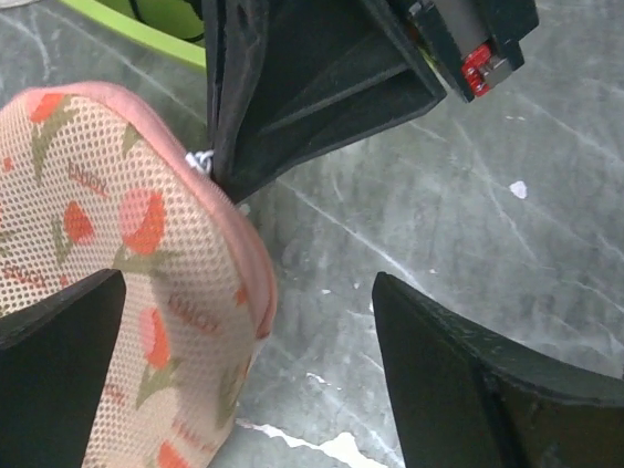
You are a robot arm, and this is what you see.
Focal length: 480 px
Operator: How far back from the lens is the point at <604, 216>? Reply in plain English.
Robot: The camera is 11.1 inches from the point at <604, 216>.
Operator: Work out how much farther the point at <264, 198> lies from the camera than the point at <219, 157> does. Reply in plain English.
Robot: Looks like 5.6 inches.
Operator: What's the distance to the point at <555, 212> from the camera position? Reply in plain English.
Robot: Somewhere near 11.2 inches.
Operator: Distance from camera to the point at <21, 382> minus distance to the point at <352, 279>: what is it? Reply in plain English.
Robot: -7.7 inches, approximately.
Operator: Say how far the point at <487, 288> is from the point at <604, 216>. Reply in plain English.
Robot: I get 3.1 inches.
